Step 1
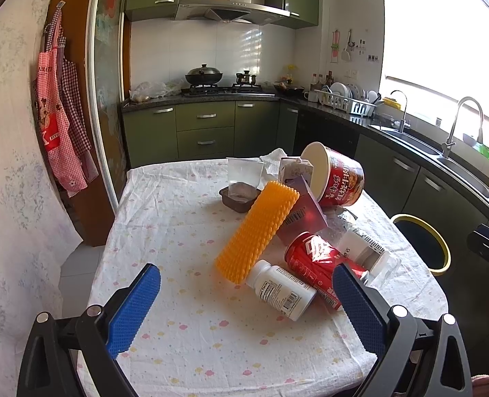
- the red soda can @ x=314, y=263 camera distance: 243 mm.
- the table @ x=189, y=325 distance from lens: 216 mm.
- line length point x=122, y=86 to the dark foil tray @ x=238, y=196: 1583 mm.
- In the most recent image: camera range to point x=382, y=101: 1222 mm.
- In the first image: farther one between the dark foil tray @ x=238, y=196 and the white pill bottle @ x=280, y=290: The dark foil tray.
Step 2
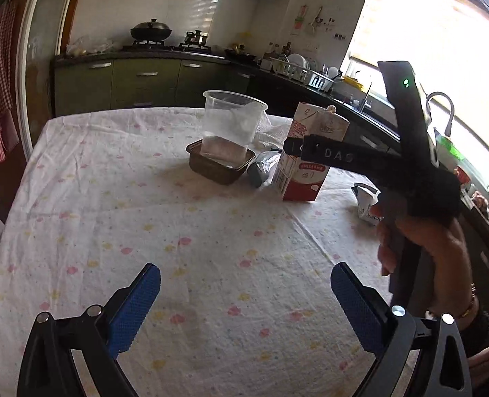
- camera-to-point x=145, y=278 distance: 91 mm.
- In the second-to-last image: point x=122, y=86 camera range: 1299 mm.
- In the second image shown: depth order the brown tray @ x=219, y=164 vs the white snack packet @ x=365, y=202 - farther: The white snack packet.
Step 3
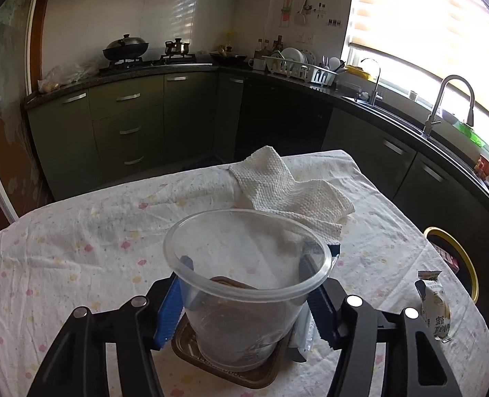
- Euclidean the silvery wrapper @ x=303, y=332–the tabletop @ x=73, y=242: 220 mm.
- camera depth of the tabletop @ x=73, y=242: 157 mm.
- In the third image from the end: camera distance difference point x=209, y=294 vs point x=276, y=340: 51 mm.
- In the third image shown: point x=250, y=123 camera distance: 1217 mm.
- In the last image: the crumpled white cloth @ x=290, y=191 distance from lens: 268 mm.
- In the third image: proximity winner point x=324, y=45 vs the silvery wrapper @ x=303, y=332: The silvery wrapper @ x=303, y=332.
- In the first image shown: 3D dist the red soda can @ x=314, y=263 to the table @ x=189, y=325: 171 mm.
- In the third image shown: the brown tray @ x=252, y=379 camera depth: 91 mm.
